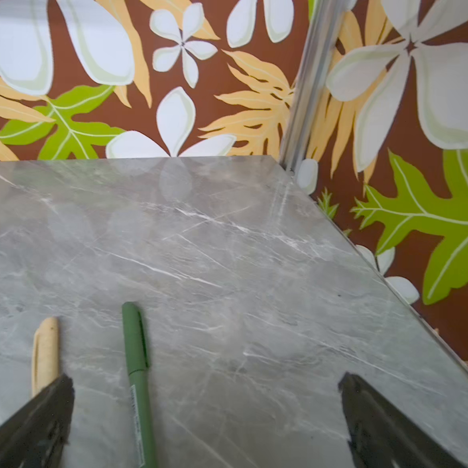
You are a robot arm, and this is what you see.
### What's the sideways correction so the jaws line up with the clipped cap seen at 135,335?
Left: 5.4 centimetres

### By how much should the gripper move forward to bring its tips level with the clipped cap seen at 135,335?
Approx. 9.4 centimetres

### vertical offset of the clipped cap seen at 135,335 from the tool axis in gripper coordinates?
Down: 7.0 centimetres

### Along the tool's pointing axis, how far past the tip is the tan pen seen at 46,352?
Approx. 7.7 centimetres

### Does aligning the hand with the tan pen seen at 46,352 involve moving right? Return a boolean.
False

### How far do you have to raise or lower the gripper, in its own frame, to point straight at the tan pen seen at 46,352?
Down: 6.8 centimetres

